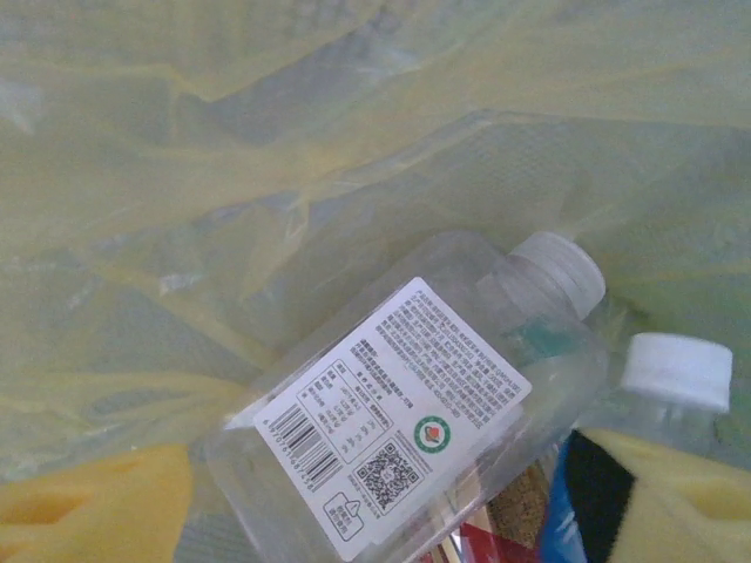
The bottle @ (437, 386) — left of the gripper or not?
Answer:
No
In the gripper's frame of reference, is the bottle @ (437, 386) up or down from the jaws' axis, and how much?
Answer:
3.1 cm down
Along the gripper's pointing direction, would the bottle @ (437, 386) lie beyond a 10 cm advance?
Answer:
No
